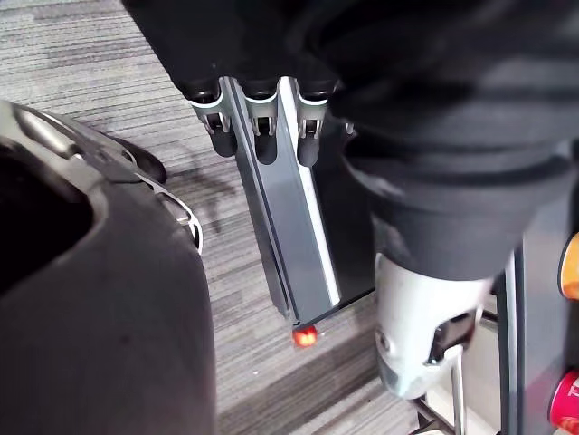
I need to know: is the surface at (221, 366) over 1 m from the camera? no
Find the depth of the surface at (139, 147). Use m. The surface at (139, 147) appears at a camera distance of 0.527 m.
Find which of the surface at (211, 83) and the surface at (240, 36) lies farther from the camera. Between the surface at (211, 83) and the surface at (240, 36), the object deeper in the scene is the surface at (211, 83).
